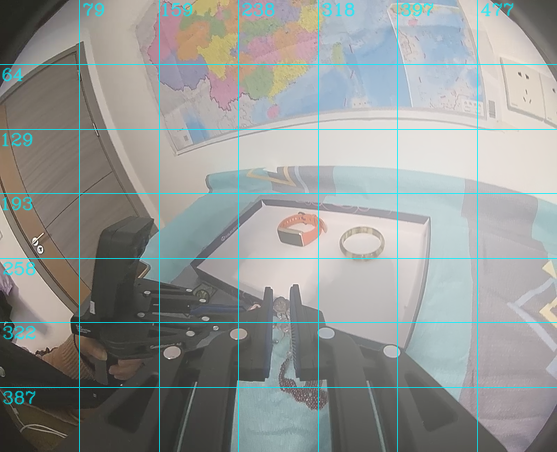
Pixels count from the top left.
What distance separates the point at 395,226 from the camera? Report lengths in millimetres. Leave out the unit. 269
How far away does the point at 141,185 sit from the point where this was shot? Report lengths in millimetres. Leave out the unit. 1205
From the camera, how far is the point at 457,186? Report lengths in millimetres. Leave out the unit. 253
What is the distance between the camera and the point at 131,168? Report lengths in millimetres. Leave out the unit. 1124
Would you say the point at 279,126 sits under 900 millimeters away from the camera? Yes.
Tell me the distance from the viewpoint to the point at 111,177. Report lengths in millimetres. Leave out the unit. 1031
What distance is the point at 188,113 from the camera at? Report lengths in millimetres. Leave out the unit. 535
